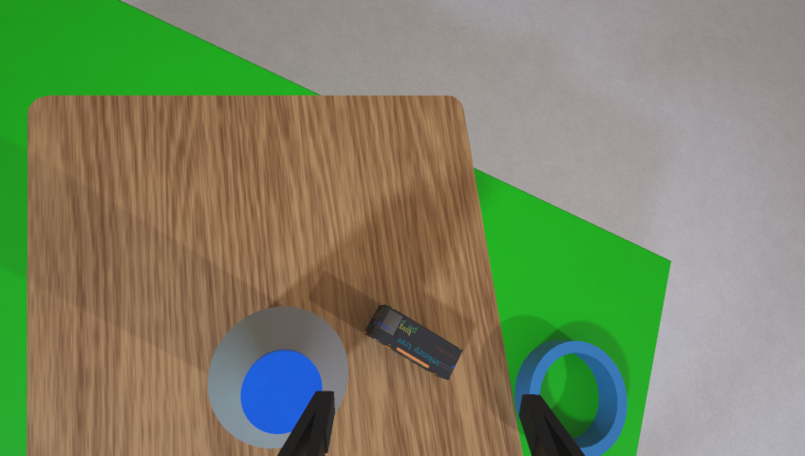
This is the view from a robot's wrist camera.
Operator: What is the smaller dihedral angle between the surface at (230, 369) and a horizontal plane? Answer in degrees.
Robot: About 61 deg
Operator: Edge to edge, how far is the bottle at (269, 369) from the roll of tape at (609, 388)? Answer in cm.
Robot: About 17 cm
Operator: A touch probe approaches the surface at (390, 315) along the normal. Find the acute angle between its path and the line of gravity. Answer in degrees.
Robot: About 0 deg
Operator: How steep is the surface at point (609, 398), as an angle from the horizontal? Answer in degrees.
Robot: About 90 deg
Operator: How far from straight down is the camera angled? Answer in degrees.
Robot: About 19 deg
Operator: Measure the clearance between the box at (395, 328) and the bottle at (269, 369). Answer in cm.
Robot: About 3 cm
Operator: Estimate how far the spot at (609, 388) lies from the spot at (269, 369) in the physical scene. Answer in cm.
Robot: About 34 cm
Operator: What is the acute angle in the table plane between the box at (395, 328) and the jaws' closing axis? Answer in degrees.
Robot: About 28 deg
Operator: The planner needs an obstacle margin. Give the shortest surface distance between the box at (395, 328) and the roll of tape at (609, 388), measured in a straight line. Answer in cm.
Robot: About 7 cm
